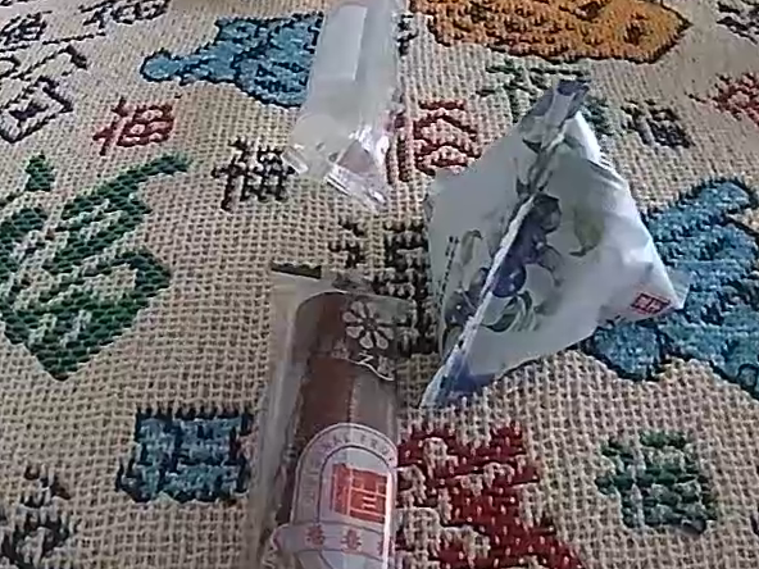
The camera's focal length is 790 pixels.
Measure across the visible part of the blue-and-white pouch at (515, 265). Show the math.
True size ≈ 3.7 cm
Edges: (465, 169), (561, 352)
Apparent size = sqrt((561 - 465)^2 + (352 - 169)^2) = 207 px
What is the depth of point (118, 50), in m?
0.218
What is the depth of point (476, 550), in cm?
12.8
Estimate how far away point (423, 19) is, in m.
0.222
